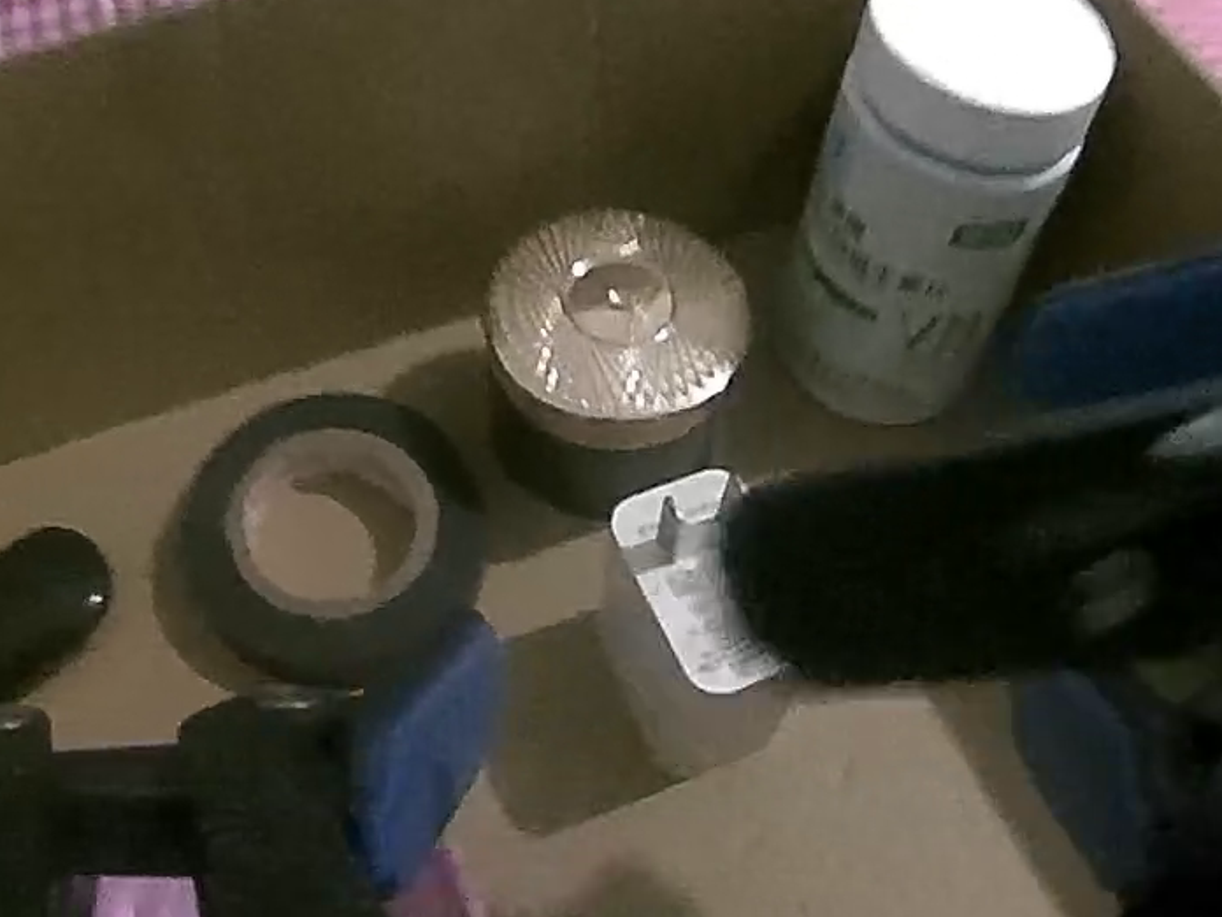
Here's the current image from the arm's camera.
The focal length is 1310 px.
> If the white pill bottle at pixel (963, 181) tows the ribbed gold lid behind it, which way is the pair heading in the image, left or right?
Right.
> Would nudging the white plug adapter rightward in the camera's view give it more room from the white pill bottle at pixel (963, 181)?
No.
